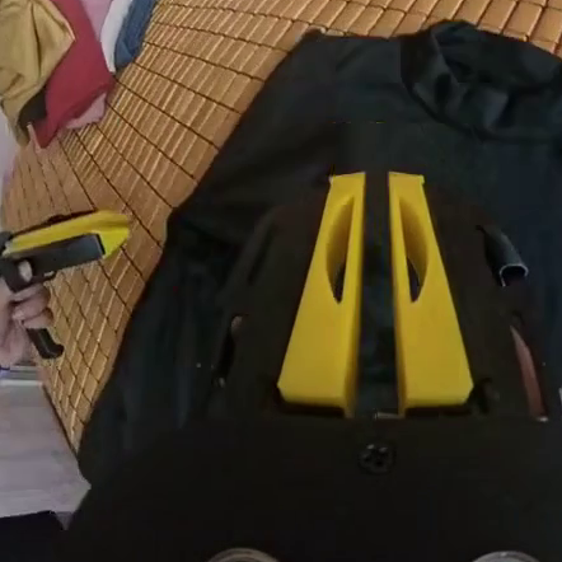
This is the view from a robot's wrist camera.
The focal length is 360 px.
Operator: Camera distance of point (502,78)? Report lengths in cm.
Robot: 19.9 cm
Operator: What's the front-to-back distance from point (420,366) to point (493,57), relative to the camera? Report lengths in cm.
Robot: 13.6 cm
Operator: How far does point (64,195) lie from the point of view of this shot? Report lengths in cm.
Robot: 61.1 cm
